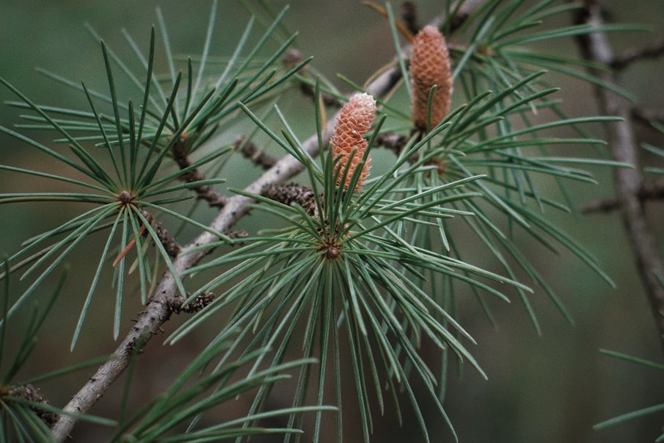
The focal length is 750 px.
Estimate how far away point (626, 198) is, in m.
0.248
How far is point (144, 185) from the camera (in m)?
0.155
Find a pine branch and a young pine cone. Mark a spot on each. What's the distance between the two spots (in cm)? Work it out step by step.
Pine branch: pixel (257, 186), depth ~ 17.2 cm
Young pine cone: pixel (430, 77), depth ~ 17.6 cm
Offset in the image plane ~ 4.7 cm
Depth offset = 17.6 - 17.2 = 0.4 cm
Total distance = sqrt(offset in the image plane**2 + depth offset**2) = sqrt(4.7**2 + 0.4**2) = 4.7 cm
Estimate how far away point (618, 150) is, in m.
0.258
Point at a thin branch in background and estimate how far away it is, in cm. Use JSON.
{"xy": [662, 49], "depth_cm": 25.5}
